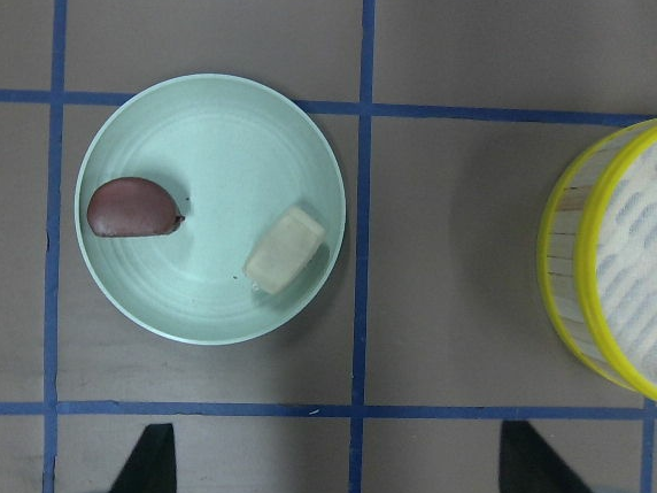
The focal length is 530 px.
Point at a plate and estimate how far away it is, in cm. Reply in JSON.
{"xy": [239, 155], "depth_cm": 41.5}
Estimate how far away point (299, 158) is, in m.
0.41
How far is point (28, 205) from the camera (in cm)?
41.2
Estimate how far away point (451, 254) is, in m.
0.43
